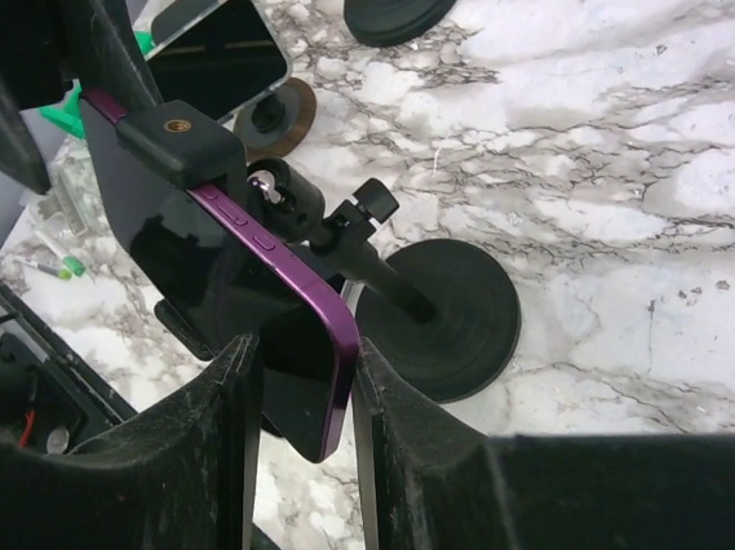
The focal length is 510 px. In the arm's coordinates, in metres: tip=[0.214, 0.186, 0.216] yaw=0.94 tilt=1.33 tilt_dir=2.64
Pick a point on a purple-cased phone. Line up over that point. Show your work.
Purple-cased phone: at (309, 285)
Going straight down, the gripper lands at: (305, 348)
Gap right in the picture ~ 0.017 m
Gap up in the picture ~ 0.006 m
Picture right, in the arm's axes = (cos(yaw), sin(yaw)) = (cos(0.94), sin(0.94)) = (0.590, 0.808)
Picture up, in the arm's axes = (-sin(yaw), cos(yaw)) = (-0.808, 0.590)
Move = gap right * picture right + gap up * picture up = 0.017 * (0.590, 0.808) + 0.006 * (-0.808, 0.590) = (0.005, 0.017) m
Goal = tip + move = (0.214, 0.186) + (0.005, 0.017) = (0.219, 0.203) m
Distance to move = sqrt(0.005**2 + 0.017**2) = 0.018 m
Lined up before the move (within 0.02 m)? 0.018 < 0.02, so yes
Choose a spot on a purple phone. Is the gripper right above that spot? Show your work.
Purple phone: at (231, 279)
Going straight down, the gripper lands at: (305, 348)
Gap right in the picture ~ -0.014 m
Gap up in the picture ~ 0.017 m
Picture right, in the arm's axes = (cos(yaw), sin(yaw)) = (cos(0.94), sin(0.94)) = (0.590, 0.808)
Picture up, in the arm's axes = (-sin(yaw), cos(yaw)) = (-0.808, 0.590)
Move = gap right * picture right + gap up * picture up = -0.014 * (0.590, 0.808) + 0.017 * (-0.808, 0.590) = (-0.022, -0.001) m
Goal = tip + move = (0.214, 0.186) + (-0.022, -0.001) = (0.192, 0.185) m
Distance to move = sqrt((-0.022)**2 + (-0.001)**2) = 0.022 m
Lined up (within 0.02 m)? 0.022 >= 0.02, so no
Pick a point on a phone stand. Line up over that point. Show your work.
Phone stand: at (392, 4)
Going straight down, the gripper lands at: (305, 348)
Gap right in the picture ~ -0.016 m, ignoring height (the point only appears right of the landing spot because of the viewpoint)
Gap up in the picture ~ 0.359 m
Picture right, in the arm's axes = (cos(yaw), sin(yaw)) = (cos(0.94), sin(0.94)) = (0.590, 0.808)
Picture up, in the arm's axes = (-sin(yaw), cos(yaw)) = (-0.808, 0.590)
Move = gap right * picture right + gap up * picture up = -0.016 * (0.590, 0.808) + 0.359 * (-0.808, 0.590) = (-0.300, 0.199) m
Goal = tip + move = (0.214, 0.186) + (-0.300, 0.199) = (-0.086, 0.385) m
Distance to move = sqrt((-0.300)**2 + 0.199**2) = 0.360 m
Lined up before the move (within 0.02 m)? 0.360 >= 0.02, so no
